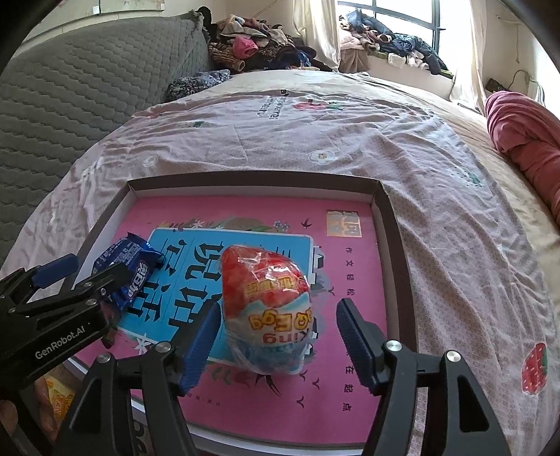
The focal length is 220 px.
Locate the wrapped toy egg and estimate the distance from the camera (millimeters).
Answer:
(266,310), 101 millimeters

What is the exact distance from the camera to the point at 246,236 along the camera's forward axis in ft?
0.646

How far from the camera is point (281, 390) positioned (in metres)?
0.111

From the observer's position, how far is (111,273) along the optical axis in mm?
123

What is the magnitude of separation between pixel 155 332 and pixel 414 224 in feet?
0.847

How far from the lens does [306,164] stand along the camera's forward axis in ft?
0.862

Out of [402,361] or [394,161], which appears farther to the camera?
[394,161]

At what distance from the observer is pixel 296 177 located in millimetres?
214

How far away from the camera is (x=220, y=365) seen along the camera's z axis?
0.404ft

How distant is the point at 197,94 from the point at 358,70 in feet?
6.095

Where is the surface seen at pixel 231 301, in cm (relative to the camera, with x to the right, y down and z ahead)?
(-2.5, 3.8, 10.7)

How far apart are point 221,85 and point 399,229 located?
1.070 m

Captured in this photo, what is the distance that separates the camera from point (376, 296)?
14.8 cm

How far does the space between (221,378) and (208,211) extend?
162 millimetres

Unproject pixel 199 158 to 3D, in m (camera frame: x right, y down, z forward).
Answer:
(-0.118, -0.104, 0.297)

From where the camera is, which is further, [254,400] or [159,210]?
[159,210]

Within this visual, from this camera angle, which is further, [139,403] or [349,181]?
[349,181]

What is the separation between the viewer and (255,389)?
0.367ft
